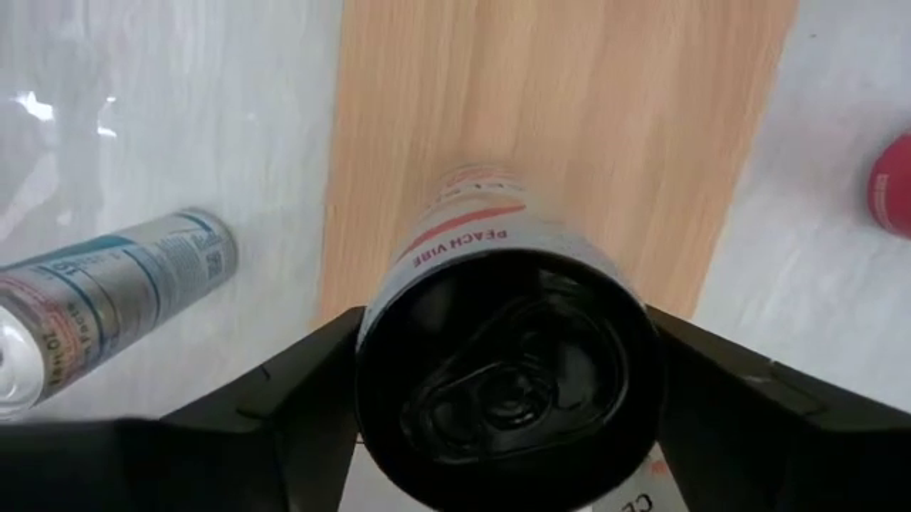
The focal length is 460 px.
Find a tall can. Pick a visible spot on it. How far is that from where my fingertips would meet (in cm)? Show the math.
Where the fingertips would meet: at (502, 334), depth ≈ 10.9 cm
Tall can: at (100, 290), depth ≈ 18.8 cm
Ahead = object depth - fingertip depth = 18.8 - 10.9 = 7.9 cm
Right of the fingertips ≈ -15.7 cm
Down from the fingertips ≈ -0.4 cm
Straight-line distance = √(ahead² + right² + down²) = √(7.9² + (-15.7)² + (-0.4)²) = 17.6 cm
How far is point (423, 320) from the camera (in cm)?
7.9
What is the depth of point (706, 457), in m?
0.080
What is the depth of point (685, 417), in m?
0.085
